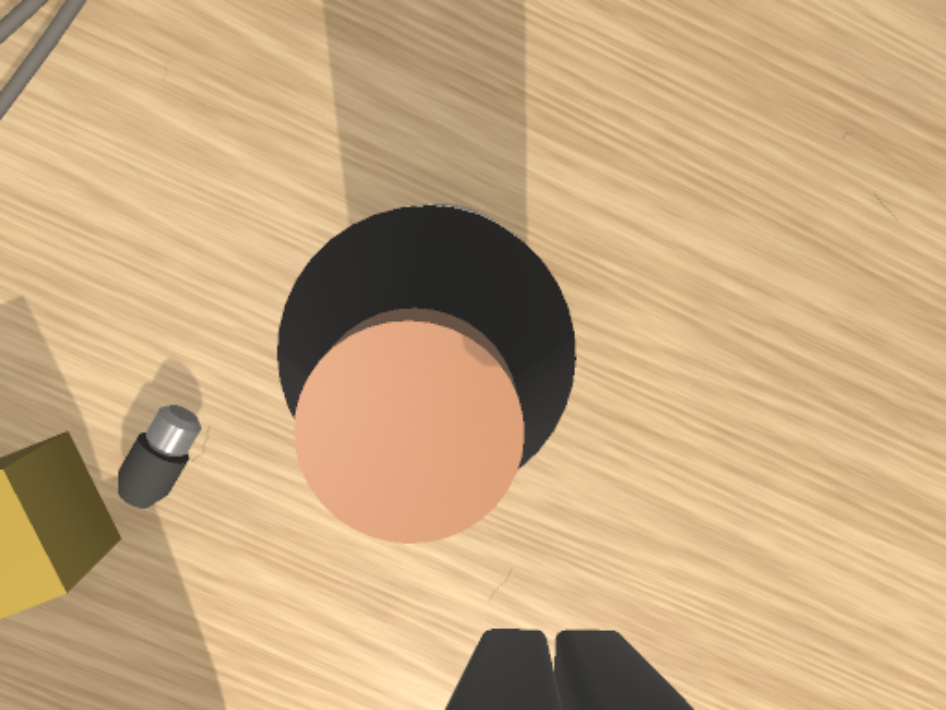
Figure out whether the bottle @ [420, 378] lies left or right of the hand. Reply in plain English.
Answer: Left!
whats the distance to the plug @ [157, 457] from the gripper fingers
Reply in plain English.
Answer: 0.22 metres away.
In the wrist camera, up or down from the end effector centerline, how far is the bottle @ [420, 378]? Reply in plain English.
Answer: Just 0.03 metres up.
How much does the wrist need to advance for the fingertips to be even with the bottle @ [420, 378]? Reply in plain English.
Answer: 0.02 metres ahead.
In which direction and by how much should the end effector translate sideways to align with the cube @ [48, 524]? Reply in plain English.
Answer: Probably 0.14 metres left.
Do I correct left or right to get aligned with pixel [656, 431]? Reply in plain English.
Answer: Right, as far as I can tell.
